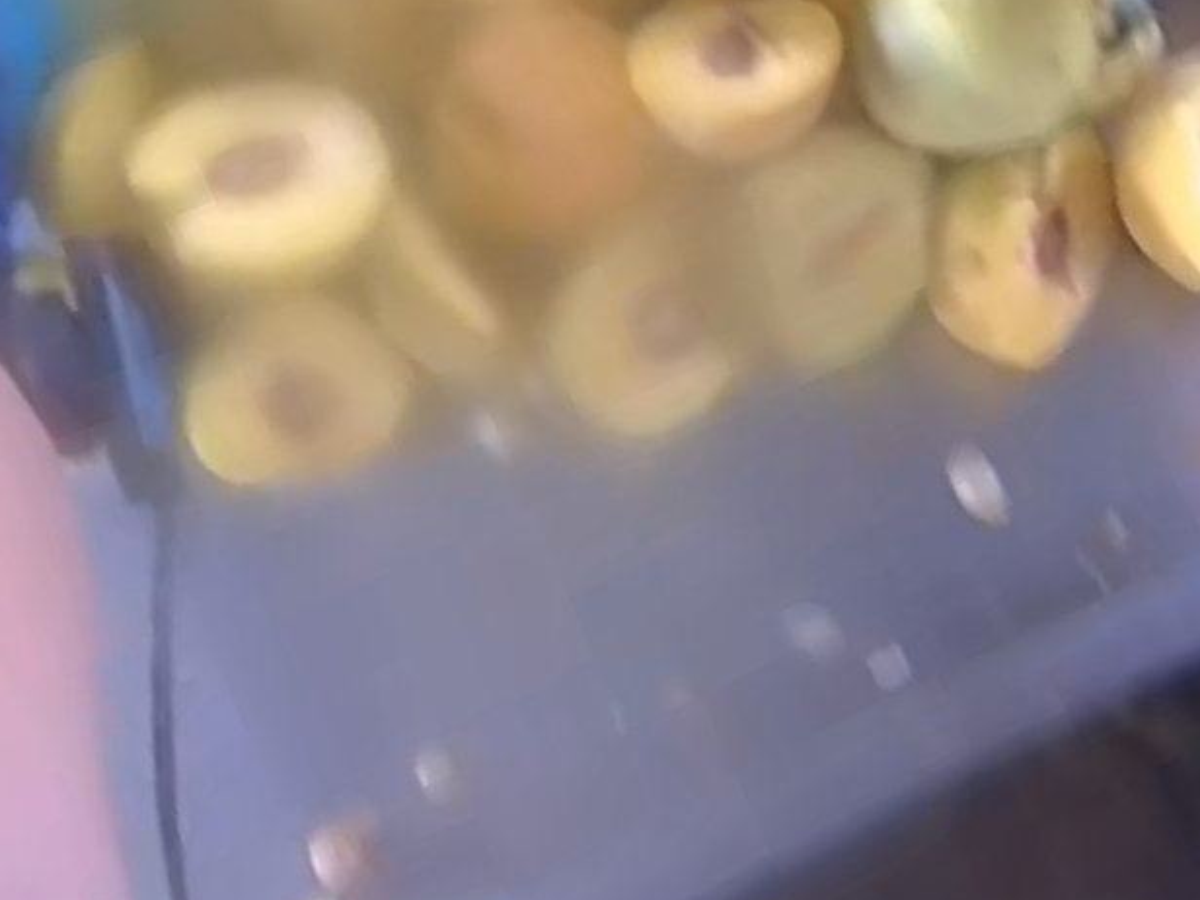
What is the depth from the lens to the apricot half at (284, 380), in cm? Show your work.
Opposite edges: (183, 392), (414, 392)
Real span across the view ≈ 6.7 cm
Span in pixels = 414 − 183 = 231 px
Focal length ≈ 1480 px
Distance from the camera = focal length × real span ÷ span in pixels = 1480 × 6.7 ÷ 231 = 42.9 cm
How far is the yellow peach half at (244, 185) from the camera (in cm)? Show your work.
Opposite edges: (126, 177), (394, 177)
Real span across the view ≈ 7.6 cm
Span in pixels = 394 − 126 = 268 px
Distance from the camera = focal length × real span ÷ span in pixels = 1480 × 7.6 ÷ 268 = 42.0 cm
